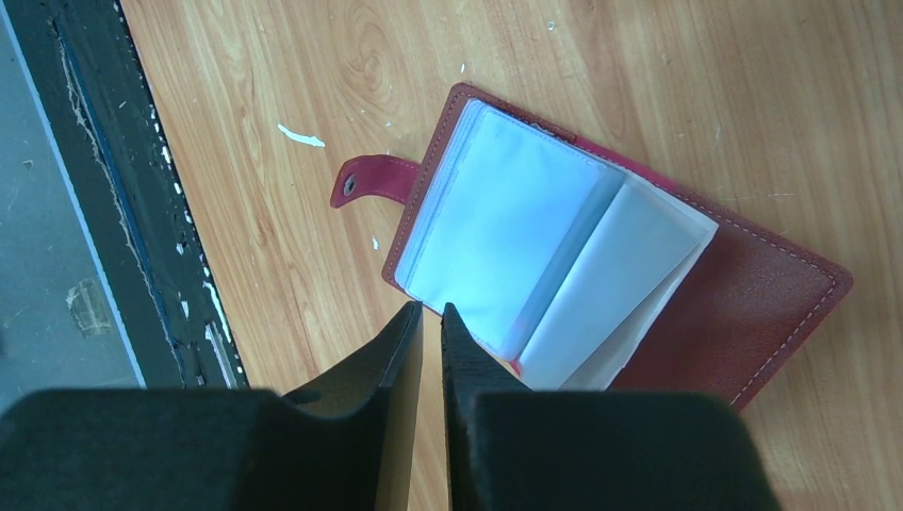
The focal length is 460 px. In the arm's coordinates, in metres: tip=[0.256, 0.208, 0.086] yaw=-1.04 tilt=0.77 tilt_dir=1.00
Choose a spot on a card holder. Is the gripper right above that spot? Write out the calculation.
Card holder: pixel (762, 287)
Going straight down, the gripper lands at: (488, 274)
Offset right in the image: about 0.102 m
Offset up in the image: about 0.004 m
Image right, in the arm's axes = (cos(yaw), sin(yaw)) = (cos(-1.04), sin(-1.04)) = (0.506, -0.862)
Image up, in the arm's axes = (-sin(yaw), cos(yaw)) = (0.862, 0.506)
Move = offset right * image right + offset up * image up = 0.102 * (0.506, -0.862) + 0.004 * (0.862, 0.506) = (0.055, -0.086) m
New position = tip + move = (0.256, 0.208) + (0.055, -0.086) = (0.311, 0.122) m
Distance to move = sqrt(0.055^2 + (-0.086)^2) = 0.102 m
Lined up (within 0.02 m)? 0.102 >= 0.02, so no
